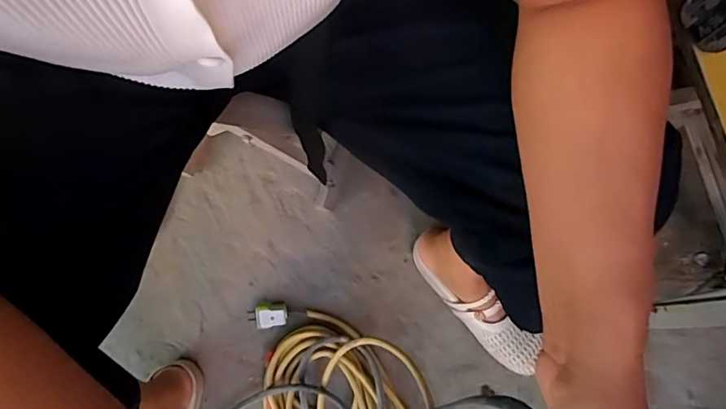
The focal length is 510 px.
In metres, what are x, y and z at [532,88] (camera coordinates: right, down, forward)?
(0.097, -0.067, 0.293)

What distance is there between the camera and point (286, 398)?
0.739 m

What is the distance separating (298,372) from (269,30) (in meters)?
0.551

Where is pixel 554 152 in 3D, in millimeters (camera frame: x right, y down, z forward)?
(104, -28, 277)

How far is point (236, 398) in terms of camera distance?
754mm

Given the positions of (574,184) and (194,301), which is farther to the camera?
(194,301)

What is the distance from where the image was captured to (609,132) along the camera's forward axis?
0.864 ft

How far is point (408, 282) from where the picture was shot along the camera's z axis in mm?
796

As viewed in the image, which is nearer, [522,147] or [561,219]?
[561,219]

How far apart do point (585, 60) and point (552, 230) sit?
0.300 ft

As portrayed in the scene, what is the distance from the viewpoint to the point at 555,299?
27.8cm

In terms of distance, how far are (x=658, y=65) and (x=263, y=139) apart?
53.0cm

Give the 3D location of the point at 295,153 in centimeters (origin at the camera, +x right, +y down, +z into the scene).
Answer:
(-9.6, -7.3, 73.5)

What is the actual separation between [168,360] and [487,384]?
48.3 centimetres

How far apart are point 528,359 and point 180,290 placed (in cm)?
53.2

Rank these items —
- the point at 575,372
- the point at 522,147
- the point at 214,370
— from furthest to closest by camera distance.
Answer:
1. the point at 214,370
2. the point at 522,147
3. the point at 575,372

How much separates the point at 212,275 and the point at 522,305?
49.1 cm

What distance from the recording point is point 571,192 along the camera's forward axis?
0.271 m

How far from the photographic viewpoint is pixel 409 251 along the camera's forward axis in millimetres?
809

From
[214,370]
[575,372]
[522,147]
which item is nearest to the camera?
[575,372]

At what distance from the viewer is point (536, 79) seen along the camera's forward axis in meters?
0.290

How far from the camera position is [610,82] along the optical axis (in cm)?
26.3

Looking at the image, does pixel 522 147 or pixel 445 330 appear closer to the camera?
pixel 522 147
